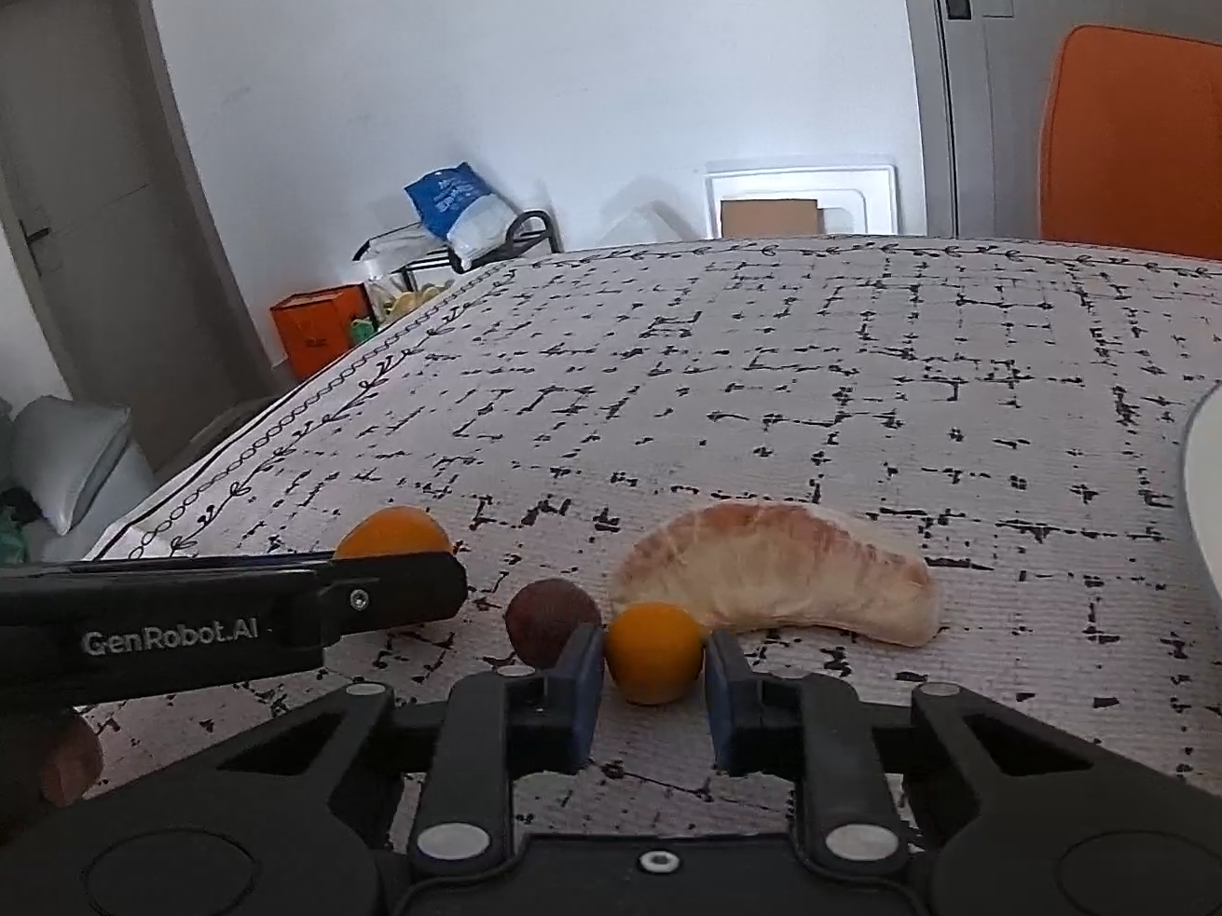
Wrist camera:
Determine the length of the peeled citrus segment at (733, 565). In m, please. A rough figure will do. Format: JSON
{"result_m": 0.08}
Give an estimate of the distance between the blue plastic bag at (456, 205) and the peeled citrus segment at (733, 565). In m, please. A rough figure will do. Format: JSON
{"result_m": 1.79}
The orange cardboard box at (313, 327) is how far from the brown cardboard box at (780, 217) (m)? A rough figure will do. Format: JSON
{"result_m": 1.63}
